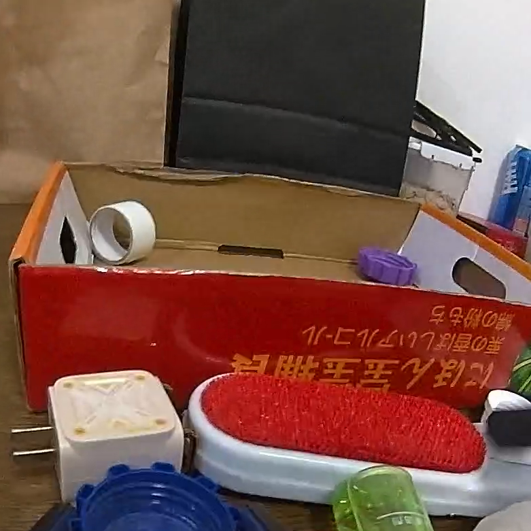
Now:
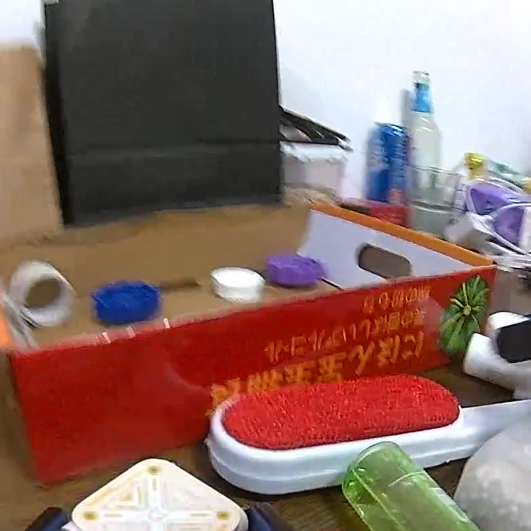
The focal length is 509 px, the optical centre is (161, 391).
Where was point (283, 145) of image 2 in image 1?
[412, 141]
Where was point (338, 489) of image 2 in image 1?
[329, 508]
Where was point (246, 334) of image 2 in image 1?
[282, 307]
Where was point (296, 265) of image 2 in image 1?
[388, 262]
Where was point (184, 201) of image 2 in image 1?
[294, 169]
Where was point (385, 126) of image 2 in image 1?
[524, 151]
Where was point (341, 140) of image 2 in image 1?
[474, 150]
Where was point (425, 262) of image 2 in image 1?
[522, 292]
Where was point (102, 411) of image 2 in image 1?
[105, 348]
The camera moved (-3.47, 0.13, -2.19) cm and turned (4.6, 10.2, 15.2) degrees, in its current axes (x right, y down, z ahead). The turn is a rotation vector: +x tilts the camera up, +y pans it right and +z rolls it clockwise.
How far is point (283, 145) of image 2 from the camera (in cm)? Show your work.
Match in image 1: (412, 141)
Lens distortion: too large to triangulate
Depth by eye ≈ 54.7 cm
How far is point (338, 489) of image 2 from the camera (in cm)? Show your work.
Match in image 1: (329, 508)
Lens distortion: too large to triangulate
Depth by eye ≈ 21.8 cm
